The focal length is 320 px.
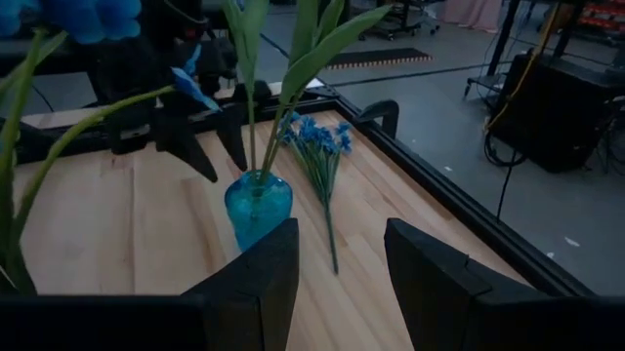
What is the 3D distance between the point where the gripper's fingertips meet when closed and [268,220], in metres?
0.222

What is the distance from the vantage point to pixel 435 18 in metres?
4.949

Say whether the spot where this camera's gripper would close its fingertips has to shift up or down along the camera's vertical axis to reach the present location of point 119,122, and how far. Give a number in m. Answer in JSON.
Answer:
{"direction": "up", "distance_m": 0.070}

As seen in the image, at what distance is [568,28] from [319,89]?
2.489 m

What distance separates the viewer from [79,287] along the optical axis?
12.52 inches

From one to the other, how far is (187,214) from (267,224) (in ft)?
0.464

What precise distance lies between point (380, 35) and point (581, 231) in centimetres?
354.0

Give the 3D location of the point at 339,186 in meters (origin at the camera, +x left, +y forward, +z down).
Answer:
(-0.034, 0.462, 0.014)

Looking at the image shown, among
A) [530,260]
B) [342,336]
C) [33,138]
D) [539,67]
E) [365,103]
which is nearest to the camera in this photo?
[342,336]

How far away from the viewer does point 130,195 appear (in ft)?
1.407

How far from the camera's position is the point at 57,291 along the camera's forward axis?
0.314 m

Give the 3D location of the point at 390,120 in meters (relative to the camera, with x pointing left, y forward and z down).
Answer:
(-0.144, 0.615, -0.110)

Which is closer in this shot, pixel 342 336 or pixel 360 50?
pixel 342 336

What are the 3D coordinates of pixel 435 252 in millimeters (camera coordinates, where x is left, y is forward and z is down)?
(-30, 79, 19)

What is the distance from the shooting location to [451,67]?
339.4cm

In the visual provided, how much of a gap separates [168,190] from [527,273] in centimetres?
45.6

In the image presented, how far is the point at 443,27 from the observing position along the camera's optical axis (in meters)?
4.820

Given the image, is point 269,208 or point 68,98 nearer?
point 269,208

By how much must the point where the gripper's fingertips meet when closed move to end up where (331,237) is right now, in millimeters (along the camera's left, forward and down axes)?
(-8, 271, 53)

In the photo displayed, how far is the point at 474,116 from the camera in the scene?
2.481 metres

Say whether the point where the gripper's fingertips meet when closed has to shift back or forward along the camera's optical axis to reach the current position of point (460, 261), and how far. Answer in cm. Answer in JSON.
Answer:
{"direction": "back", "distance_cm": 3.6}

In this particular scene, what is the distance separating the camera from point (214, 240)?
374 millimetres

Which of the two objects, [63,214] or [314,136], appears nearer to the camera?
[63,214]

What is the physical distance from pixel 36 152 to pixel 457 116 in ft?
8.376

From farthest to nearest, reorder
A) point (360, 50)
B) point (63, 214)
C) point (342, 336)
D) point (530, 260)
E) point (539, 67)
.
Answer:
1. point (360, 50)
2. point (539, 67)
3. point (63, 214)
4. point (530, 260)
5. point (342, 336)

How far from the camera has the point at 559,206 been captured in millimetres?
1668

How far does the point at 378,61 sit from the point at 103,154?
3361 mm
